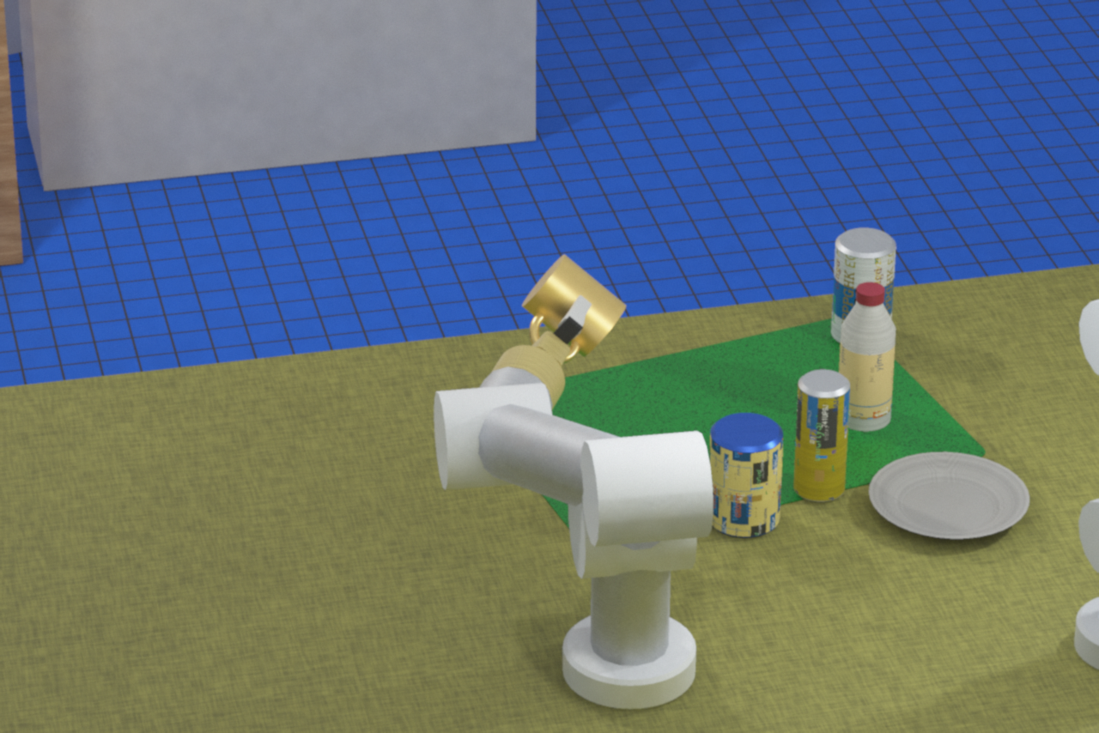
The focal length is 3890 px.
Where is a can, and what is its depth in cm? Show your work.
Pixel: (822, 435)
Edges: (818, 502), (824, 370)
Size in pixels = √((824 - 818)² + (502 - 370)²) = 132 px
Real size ≈ 14.1 cm
Depth = focal length × real size / size in pixels = 3890 × 14.1 / 132 = 415.5 cm
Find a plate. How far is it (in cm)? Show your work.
Pixel: (949, 495)
Edges: (870, 495), (1029, 495)
Size in pixels = 1029 - 870 = 159 px
Real size ≈ 16.4 cm
Depth = focal length × real size / size in pixels = 3890 × 16.4 / 159 = 401.2 cm
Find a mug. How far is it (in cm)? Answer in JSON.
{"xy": [561, 299], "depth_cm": 401.2}
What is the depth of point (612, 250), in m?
5.78
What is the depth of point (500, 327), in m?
5.58
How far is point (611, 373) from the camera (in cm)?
425.7
